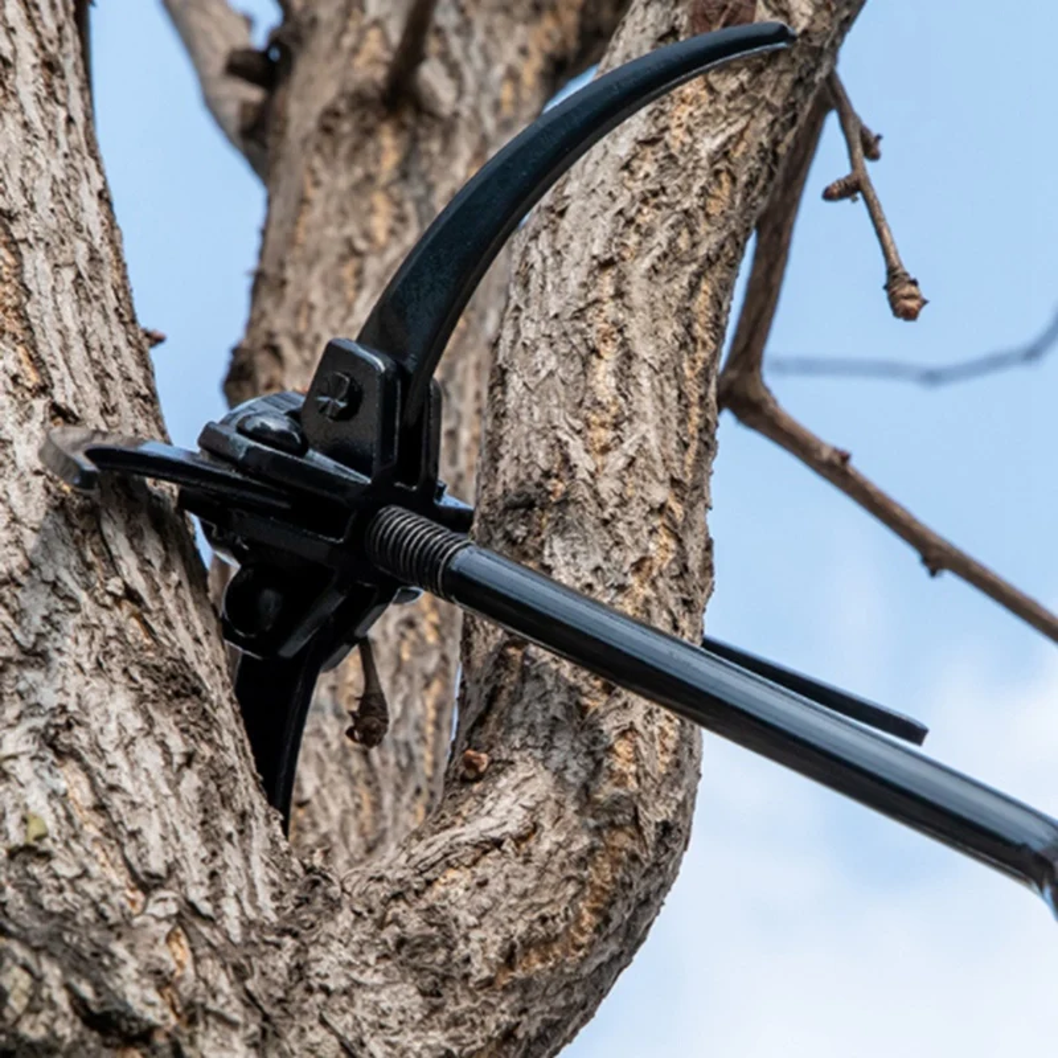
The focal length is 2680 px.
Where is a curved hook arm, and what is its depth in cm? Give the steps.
Location: (516, 193)
Opposite edges: (365, 344), (778, 23)
Span in pixels = √((778 − 365)² + (344 − 23)²) = 523 px
Actual span ≈ 11.1 cm
Distance = focal length × actual span ÷ span in pixels = 2680 × 11.1 ÷ 523 = 56.9 cm
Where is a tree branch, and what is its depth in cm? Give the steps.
Location: (865, 187)
Opposite edges: (831, 76), (910, 319)
Span in pixels = √((910 − 831)² + (319 − 76)²) = 256 px
Actual span ≈ 6.1 cm
Distance = focal length × actual span ÷ span in pixels = 2680 × 6.1 ÷ 256 = 63.9 cm
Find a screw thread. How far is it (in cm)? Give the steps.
Location: (411, 548)
Opposite edges: (368, 525), (446, 566)
Span in pixels = √((446 − 368)² + (566 − 525)²) = 88 px
Actual span ≈ 1.8 cm
Distance = focal length × actual span ÷ span in pixels = 2680 × 1.8 ÷ 88 = 54.8 cm
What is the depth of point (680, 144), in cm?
64.4
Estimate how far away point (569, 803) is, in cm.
54.2
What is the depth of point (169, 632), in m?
0.530
